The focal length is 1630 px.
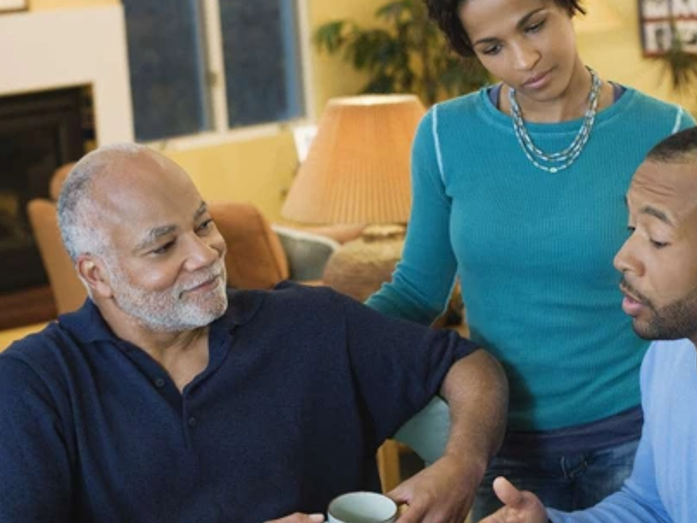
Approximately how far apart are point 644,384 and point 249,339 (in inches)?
20.3

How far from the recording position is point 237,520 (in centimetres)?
204

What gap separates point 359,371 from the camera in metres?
2.19

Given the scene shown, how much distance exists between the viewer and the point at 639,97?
226 cm

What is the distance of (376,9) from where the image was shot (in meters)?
8.75

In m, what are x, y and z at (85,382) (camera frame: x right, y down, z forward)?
(-0.33, 0.15, 2.04)

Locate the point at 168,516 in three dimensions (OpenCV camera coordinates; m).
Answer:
(-0.23, 0.32, 2.03)

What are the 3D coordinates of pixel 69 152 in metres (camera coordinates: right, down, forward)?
(-1.29, -0.51, 7.53)

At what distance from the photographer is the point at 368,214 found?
4196 mm

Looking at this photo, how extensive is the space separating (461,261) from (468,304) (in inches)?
3.1

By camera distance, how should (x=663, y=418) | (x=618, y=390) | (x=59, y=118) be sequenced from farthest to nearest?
(x=59, y=118) > (x=618, y=390) > (x=663, y=418)

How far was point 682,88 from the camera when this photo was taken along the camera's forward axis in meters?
8.02

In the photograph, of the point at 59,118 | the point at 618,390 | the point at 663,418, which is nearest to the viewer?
the point at 663,418

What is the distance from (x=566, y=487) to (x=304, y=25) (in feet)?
20.9

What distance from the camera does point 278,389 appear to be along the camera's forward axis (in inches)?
83.3

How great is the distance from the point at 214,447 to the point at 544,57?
671 mm

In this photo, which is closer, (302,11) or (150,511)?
(150,511)

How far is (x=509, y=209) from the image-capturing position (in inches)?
87.7

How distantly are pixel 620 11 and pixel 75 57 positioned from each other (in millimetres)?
2768

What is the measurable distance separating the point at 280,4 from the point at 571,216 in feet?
21.0

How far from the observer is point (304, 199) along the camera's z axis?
4.29 m

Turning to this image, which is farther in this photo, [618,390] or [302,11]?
[302,11]
